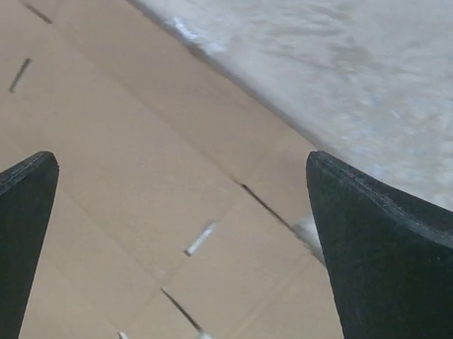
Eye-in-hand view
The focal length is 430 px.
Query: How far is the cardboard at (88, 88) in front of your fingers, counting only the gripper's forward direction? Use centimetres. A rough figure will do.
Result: 12 centimetres
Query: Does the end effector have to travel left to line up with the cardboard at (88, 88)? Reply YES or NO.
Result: YES
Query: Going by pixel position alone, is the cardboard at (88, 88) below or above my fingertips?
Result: above
